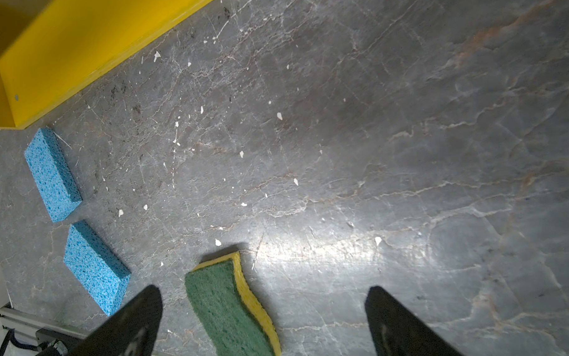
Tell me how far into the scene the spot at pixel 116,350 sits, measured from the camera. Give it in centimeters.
About 6.1 cm
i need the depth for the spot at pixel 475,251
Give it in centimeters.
About 16.2 cm
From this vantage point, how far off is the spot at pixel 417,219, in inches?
About 6.7 in
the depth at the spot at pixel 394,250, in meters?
About 0.177 m
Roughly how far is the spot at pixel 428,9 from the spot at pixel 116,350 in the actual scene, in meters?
About 0.230 m
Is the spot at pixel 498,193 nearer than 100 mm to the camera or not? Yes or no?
No
